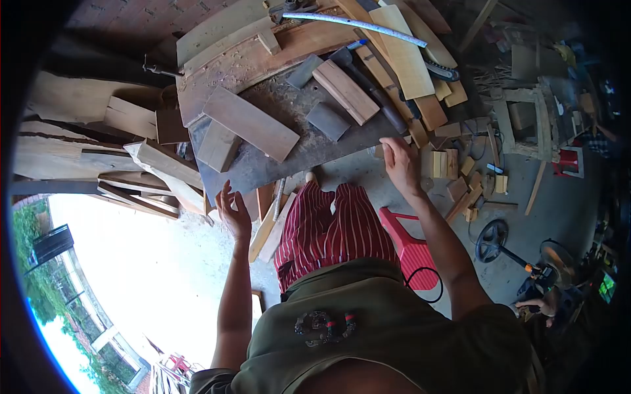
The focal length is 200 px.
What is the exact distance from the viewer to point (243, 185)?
1.770ft

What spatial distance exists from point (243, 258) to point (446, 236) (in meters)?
0.433

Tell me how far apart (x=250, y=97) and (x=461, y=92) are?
598mm

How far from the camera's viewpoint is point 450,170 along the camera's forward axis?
1116 mm

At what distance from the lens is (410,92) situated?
1.310 feet

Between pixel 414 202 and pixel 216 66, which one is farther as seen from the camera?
pixel 216 66

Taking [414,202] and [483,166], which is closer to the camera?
[414,202]

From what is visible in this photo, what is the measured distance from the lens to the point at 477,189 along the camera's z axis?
3.810 ft

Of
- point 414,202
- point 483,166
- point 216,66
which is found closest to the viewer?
point 414,202

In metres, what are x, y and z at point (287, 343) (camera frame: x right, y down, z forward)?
(-0.037, 0.158, 0.178)

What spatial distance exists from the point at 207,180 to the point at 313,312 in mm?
525

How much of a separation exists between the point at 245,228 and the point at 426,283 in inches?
35.57

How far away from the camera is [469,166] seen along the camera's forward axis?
1111mm

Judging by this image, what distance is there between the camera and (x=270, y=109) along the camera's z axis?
0.491m

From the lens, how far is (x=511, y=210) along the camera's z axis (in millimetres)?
1230

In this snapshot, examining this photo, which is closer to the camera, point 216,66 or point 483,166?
point 216,66

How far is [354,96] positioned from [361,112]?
42mm

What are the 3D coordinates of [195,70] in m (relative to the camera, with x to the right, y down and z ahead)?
(-0.409, -0.417, 0.458)

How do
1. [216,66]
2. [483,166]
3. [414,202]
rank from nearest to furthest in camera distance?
[414,202] → [216,66] → [483,166]

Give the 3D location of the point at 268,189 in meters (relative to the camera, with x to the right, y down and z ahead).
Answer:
(-0.331, -0.060, 1.232)

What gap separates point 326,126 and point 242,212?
0.951 feet

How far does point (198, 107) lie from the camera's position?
489 mm

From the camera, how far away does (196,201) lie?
1.051 m
